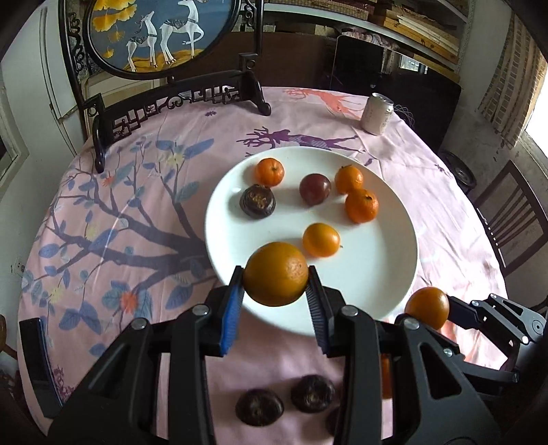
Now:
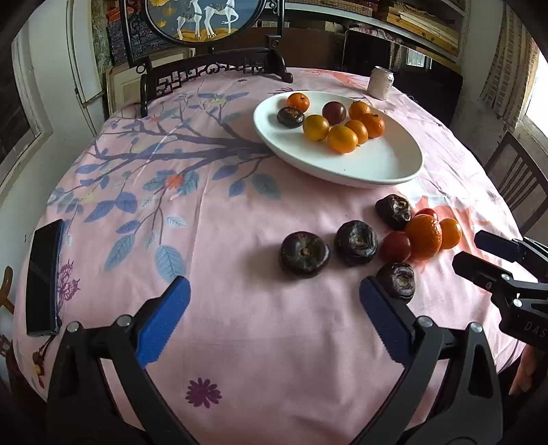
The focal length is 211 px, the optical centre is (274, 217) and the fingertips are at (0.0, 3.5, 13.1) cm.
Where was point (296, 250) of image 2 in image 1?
[250, 410]
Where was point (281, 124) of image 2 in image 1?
[244, 213]
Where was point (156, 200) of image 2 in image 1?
[116, 325]
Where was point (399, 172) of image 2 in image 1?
[388, 288]
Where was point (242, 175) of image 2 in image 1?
[197, 302]
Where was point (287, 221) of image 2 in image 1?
[245, 366]
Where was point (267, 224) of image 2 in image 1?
[224, 368]
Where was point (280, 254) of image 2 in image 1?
[236, 411]
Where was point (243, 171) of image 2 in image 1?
[198, 297]
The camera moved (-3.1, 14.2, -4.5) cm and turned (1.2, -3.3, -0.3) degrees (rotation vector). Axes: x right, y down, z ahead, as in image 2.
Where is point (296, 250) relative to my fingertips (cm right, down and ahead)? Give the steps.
Match in image 1: (250, 410)
Lens distortion: too large to triangulate
Depth by eye: about 16.3 cm
Right of the camera = (x - centre x) * depth / focal length = (296 - 274) * 16.3 / 211 = 1.7 cm
Down from the camera = (y - centre y) * depth / focal length = (250 - 217) * 16.3 / 211 = 2.5 cm
Offset = (right, down, depth) - fingertips = (1.7, 2.5, 16.3) - (0.0, 3.5, 13.1) = (1.7, -1.0, 3.2) cm
Is that point where the fingertips would close? no
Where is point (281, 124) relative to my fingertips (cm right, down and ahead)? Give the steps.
Match in image 1: (244, 213)
Lens distortion: too large to triangulate
Depth by eye: about 30.0 cm
Right of the camera: about 1.1 cm
Down from the camera: about -14.2 cm
Offset = (right, down, depth) - fingertips = (1.1, -14.2, 30.0) - (0.0, 3.5, 13.1) = (1.1, -17.7, 16.9) cm
Is that point where the fingertips would close? no
